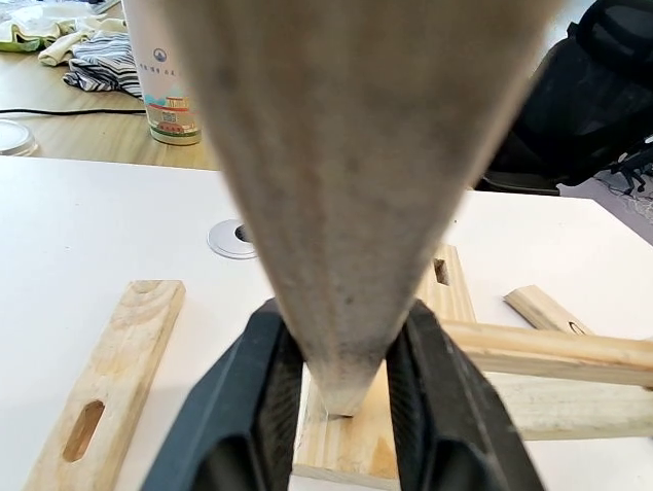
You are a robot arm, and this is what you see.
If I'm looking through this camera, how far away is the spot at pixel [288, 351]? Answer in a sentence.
The camera is separated from the spot at pixel [288, 351] by 6.6 cm.
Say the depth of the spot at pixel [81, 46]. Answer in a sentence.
The photo places the spot at pixel [81, 46] at a depth of 50.8 cm.
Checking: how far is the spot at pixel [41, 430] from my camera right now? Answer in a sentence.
The photo places the spot at pixel [41, 430] at a depth of 15.8 cm.
